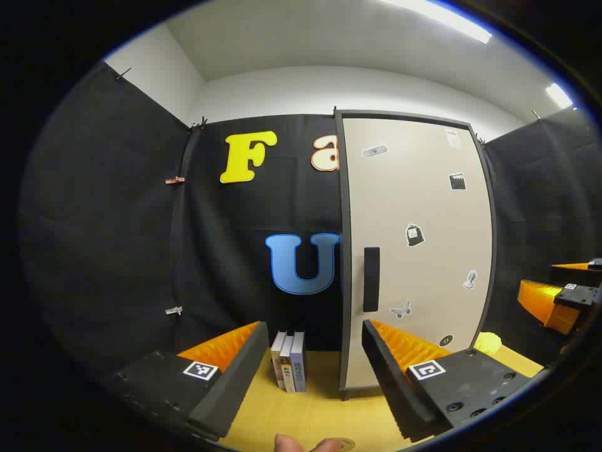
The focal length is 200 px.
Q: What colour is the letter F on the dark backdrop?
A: Yellow
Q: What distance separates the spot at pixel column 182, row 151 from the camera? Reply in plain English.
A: 0.909 metres from the camera.
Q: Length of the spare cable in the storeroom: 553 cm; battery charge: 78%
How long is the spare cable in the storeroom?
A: 553 cm
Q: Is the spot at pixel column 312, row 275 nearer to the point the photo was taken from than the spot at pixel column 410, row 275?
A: nope
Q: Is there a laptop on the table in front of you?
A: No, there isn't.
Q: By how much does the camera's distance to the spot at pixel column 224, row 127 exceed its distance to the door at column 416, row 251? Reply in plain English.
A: Around 0.605 metres, I think.
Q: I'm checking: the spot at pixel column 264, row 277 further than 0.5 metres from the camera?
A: yep
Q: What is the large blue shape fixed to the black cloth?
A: It is a letter U.
